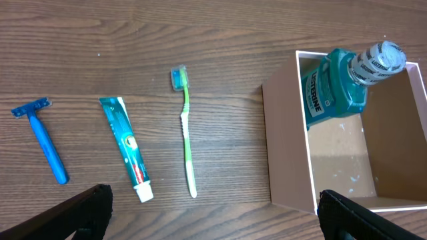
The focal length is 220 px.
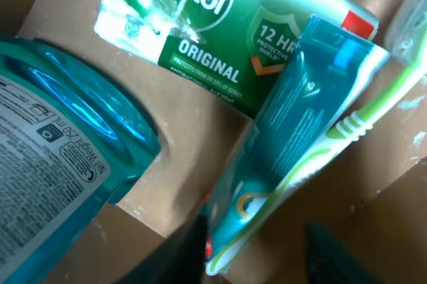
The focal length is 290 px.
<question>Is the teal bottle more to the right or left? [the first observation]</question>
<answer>right</answer>
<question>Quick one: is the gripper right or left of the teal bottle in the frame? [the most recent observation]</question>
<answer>right</answer>
